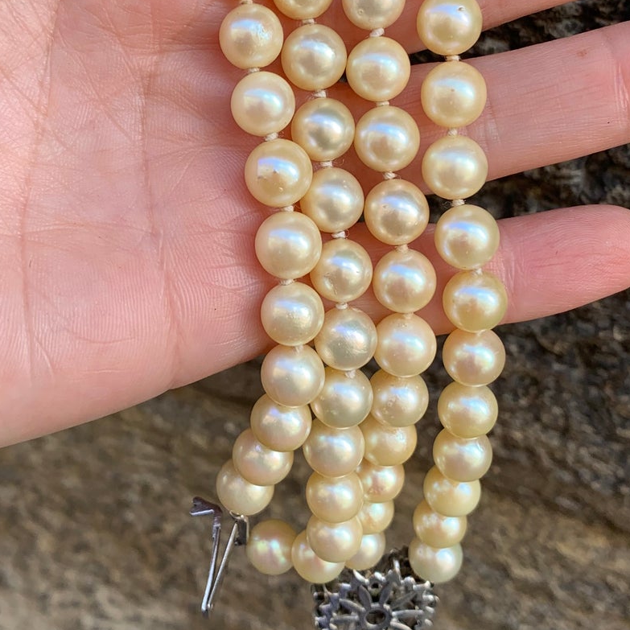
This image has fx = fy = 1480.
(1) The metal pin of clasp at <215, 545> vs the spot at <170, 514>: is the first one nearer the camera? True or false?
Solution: true
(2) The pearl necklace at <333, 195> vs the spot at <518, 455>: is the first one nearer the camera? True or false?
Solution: true
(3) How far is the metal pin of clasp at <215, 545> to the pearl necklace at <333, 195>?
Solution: 4.9 cm
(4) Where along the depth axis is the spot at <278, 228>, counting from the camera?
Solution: 17.7 cm
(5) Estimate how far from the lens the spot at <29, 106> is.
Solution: 17.9 cm
